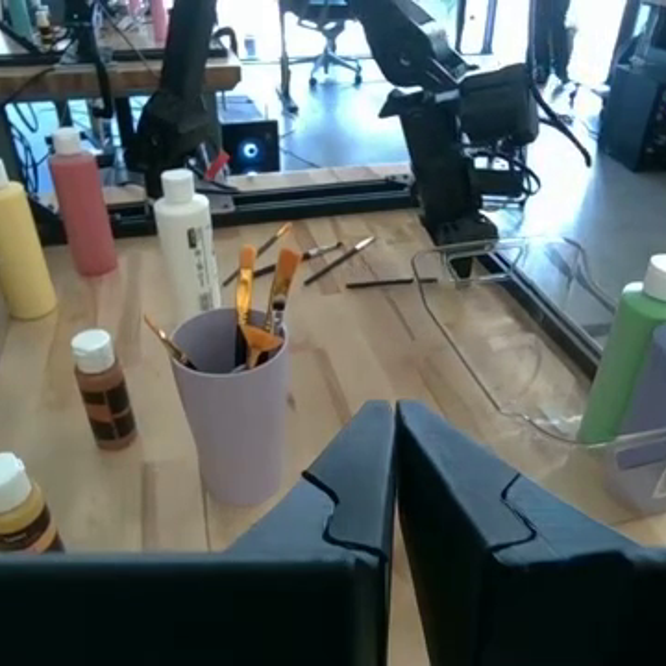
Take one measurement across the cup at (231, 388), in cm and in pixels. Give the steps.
True size ≈ 14.3 cm
Edge pixels: (231, 308), (231, 504)
Size in the image = 504 − 308 = 196 px
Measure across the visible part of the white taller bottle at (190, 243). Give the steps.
True size ≈ 4.5 cm
Edge pixels: (162, 248), (211, 240)
Size in the image = √((211 − 162)² + (248 − 240)²) = 50 px
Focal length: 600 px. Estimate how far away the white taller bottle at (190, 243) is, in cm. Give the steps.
Distance from the camera = focal length × true size / size in the image = 600 × 4.5 / 50 = 54.0 cm
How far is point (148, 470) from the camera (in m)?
0.46
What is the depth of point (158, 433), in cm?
49.6
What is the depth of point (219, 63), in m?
1.62
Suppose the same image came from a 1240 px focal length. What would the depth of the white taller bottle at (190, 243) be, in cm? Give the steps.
Distance from the camera = focal length × true size / size in the image = 1240 × 4.5 / 50 = 111.6 cm
